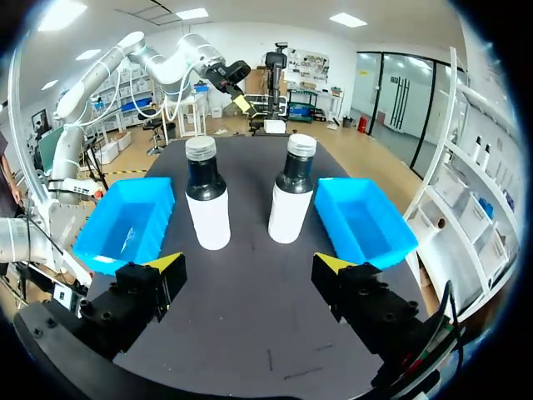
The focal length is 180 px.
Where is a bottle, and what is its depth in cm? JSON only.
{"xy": [293, 187], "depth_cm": 25.4}
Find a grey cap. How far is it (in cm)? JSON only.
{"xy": [201, 147], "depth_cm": 19.9}
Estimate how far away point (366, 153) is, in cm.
261.3
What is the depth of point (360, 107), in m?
3.648
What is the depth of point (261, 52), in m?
3.039
